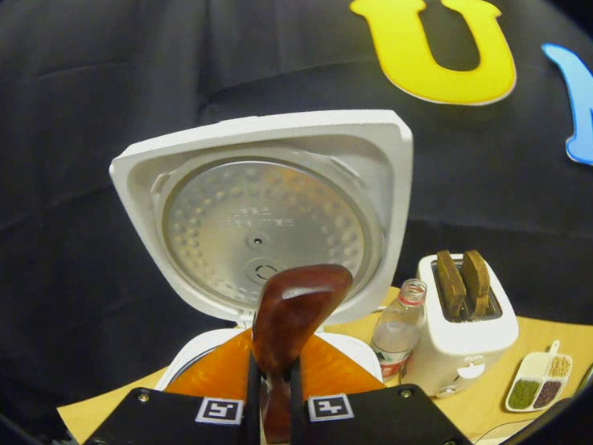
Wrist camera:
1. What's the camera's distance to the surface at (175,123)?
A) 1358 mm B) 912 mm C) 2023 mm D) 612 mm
D
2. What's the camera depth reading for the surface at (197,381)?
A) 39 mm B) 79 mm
B
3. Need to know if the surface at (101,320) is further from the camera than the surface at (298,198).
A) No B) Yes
B
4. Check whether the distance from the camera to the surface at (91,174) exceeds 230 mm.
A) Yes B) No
A
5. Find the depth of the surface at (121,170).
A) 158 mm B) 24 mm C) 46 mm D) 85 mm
A
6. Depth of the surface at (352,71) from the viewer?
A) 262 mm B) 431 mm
B
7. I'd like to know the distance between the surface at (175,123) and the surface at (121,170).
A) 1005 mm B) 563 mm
B
